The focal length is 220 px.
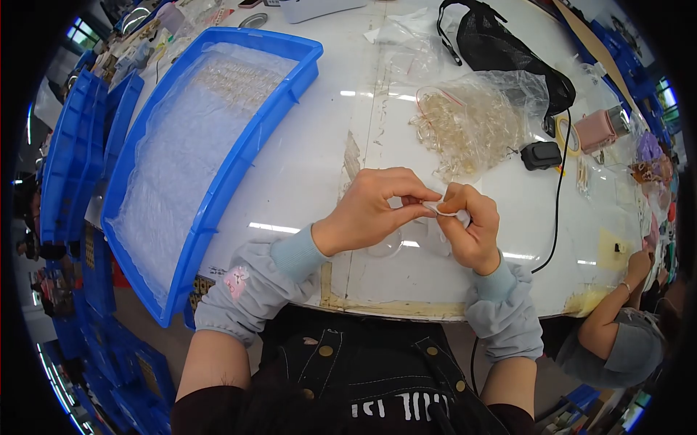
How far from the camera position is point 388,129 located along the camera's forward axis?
1.054 feet

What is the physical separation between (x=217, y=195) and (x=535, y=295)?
1.779 ft

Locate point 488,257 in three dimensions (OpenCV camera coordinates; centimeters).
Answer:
(15.7, 3.9, 22.5)

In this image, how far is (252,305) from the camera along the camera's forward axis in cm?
25.3

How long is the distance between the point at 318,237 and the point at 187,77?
521 millimetres

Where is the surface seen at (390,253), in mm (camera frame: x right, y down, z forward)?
(51, 42, 315)

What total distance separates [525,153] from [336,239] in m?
0.362

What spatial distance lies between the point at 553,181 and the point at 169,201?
751 millimetres

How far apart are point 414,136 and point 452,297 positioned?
257 mm

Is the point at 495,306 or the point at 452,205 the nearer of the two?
the point at 452,205

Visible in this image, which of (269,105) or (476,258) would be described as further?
(269,105)

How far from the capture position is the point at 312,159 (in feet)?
1.073

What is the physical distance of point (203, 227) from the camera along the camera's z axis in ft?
0.866

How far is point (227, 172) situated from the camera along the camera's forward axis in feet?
0.838

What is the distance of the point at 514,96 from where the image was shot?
272 mm

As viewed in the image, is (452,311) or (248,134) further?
(452,311)

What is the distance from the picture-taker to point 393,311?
0.315 meters

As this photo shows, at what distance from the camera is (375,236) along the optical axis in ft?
0.776

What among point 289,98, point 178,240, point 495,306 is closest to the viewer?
point 495,306

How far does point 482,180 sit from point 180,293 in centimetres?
52.4

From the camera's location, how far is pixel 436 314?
0.312 m

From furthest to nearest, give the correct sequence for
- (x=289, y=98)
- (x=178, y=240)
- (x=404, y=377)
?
1. (x=178, y=240)
2. (x=289, y=98)
3. (x=404, y=377)

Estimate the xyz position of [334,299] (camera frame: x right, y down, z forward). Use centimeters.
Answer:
(-3.0, 11.3, 31.7)
